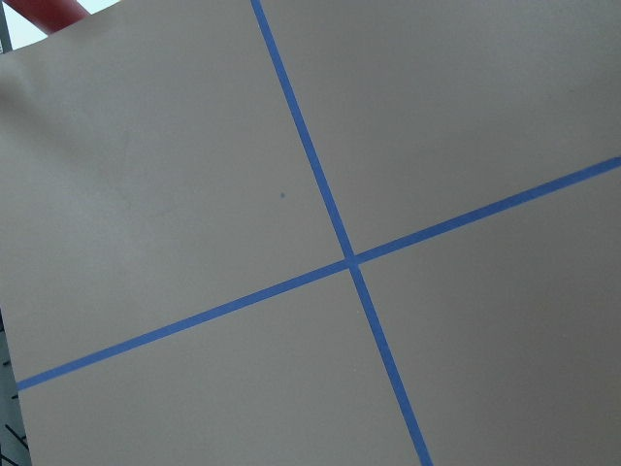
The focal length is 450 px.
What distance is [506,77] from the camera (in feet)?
1.457

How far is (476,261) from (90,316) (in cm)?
40.6

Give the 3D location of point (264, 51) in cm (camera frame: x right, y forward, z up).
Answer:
(-5.1, 49.3, 20.0)

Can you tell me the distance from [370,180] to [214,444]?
0.305 metres

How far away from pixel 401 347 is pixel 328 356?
70 millimetres

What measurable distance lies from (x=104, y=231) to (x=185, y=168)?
116mm

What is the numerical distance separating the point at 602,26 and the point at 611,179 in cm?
15.2

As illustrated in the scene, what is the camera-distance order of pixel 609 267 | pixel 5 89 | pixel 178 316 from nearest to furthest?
pixel 609 267
pixel 178 316
pixel 5 89

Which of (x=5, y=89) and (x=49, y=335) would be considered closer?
(x=49, y=335)

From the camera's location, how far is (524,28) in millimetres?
447

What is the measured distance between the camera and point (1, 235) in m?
0.520

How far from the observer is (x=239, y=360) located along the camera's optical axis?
0.453m

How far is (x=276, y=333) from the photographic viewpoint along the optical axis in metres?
0.450

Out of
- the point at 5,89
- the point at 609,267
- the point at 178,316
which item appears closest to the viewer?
the point at 609,267

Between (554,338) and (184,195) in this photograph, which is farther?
(184,195)

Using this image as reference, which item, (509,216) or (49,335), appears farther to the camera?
(49,335)

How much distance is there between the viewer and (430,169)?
445 millimetres

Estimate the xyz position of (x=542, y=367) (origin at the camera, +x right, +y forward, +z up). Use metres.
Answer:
(0.207, 0.401, -0.118)

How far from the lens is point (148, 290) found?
0.481 metres

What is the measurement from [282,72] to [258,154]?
0.309ft

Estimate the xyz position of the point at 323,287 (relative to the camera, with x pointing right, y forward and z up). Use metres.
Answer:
(0.013, 0.448, -0.053)

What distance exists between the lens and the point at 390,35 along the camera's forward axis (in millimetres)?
471

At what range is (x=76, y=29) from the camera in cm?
54.2
